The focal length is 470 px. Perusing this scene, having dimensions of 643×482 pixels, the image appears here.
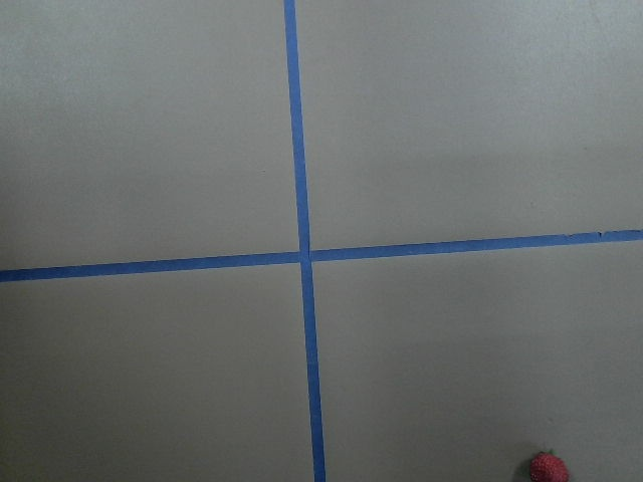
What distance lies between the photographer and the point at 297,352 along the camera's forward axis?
41.3cm

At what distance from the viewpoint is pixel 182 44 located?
0.42 m

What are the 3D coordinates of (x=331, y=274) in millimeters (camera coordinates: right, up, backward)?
(8, -27, -416)

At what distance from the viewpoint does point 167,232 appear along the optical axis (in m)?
0.41

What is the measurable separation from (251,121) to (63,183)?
0.578 feet

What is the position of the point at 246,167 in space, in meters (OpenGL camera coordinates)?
(-0.067, 0.069, -0.418)

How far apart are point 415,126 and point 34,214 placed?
349mm

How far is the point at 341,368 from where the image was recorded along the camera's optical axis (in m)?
0.41

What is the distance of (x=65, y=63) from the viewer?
0.42 meters

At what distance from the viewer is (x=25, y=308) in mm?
411

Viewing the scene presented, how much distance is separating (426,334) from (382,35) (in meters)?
0.27

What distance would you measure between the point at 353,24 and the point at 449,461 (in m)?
0.40

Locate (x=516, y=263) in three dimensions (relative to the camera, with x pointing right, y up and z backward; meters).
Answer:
(0.174, -0.018, -0.418)

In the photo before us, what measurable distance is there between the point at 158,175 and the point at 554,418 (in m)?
0.41

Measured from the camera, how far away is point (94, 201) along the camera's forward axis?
41.6cm

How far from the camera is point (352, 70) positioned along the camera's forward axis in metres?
0.42

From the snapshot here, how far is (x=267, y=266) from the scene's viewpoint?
0.41 meters

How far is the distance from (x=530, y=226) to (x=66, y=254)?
1.360 ft
